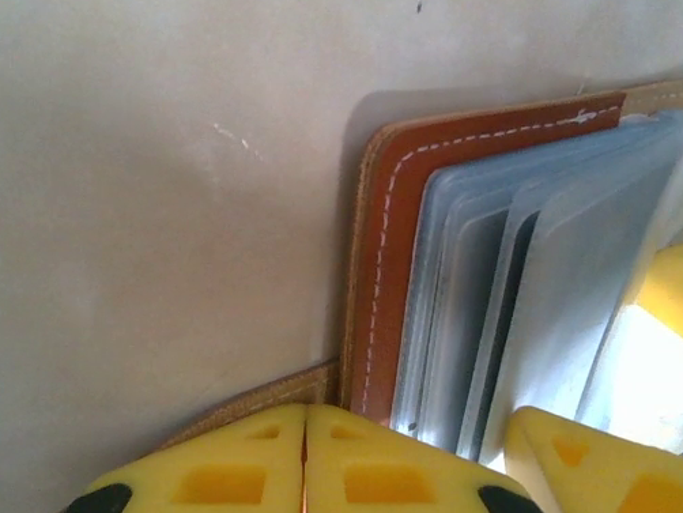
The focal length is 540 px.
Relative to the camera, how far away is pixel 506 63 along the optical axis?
8.3 centimetres

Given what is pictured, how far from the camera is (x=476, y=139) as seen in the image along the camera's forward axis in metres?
0.080

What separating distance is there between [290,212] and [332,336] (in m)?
0.026

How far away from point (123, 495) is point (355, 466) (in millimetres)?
29

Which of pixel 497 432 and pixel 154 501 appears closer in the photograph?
pixel 154 501

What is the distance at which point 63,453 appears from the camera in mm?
69

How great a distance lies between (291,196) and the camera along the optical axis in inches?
2.81

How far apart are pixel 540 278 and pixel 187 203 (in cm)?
6.5

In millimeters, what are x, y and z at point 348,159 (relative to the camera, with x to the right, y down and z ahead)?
(1, -13, 74)

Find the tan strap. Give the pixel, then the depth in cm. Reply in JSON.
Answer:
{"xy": [282, 389], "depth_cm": 8.6}

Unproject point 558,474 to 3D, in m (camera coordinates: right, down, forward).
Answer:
(0.031, 0.031, 0.081)

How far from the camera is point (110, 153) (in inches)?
2.16

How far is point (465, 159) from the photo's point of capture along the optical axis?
81 millimetres

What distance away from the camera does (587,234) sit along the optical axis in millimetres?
104

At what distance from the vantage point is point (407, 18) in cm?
6.9

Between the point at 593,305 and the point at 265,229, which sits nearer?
the point at 265,229

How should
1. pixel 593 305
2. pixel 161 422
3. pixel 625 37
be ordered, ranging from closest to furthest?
pixel 161 422
pixel 625 37
pixel 593 305
